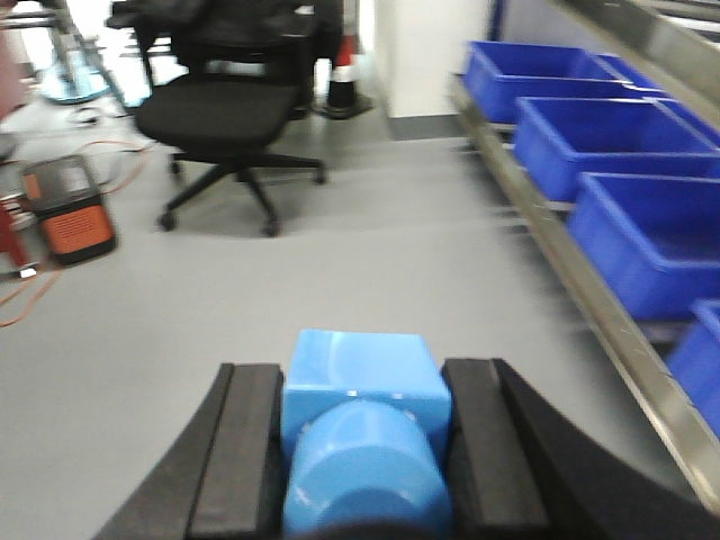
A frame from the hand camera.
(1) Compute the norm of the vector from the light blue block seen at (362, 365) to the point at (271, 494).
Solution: 0.03 meters
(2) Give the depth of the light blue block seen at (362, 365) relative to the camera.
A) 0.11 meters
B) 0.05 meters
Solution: A
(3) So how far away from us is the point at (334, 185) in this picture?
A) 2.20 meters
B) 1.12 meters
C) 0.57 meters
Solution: A
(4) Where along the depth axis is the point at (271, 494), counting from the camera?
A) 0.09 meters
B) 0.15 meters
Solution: A
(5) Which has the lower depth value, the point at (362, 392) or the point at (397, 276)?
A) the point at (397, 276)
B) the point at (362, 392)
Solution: B
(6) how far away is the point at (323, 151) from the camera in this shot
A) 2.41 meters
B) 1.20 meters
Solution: A
